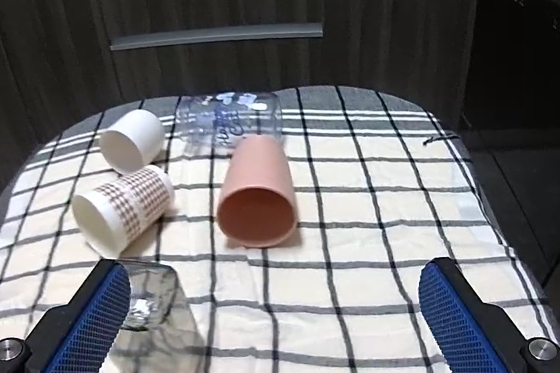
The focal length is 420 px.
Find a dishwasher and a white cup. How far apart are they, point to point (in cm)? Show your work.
Dishwasher: at (558, 48), depth ~ 58.6 cm
White cup: at (131, 142), depth ~ 46.5 cm
Difference across the image ~ 68.5 cm
Depth difference = 58.6 - 46.5 = 12.1 cm
Straight-line distance = sqrt(difference across the image**2 + depth difference**2) = sqrt(68.5**2 + 12.1**2) = 69.6 cm
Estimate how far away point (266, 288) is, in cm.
35.6
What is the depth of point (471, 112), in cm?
104.8
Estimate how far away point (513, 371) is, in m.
0.06
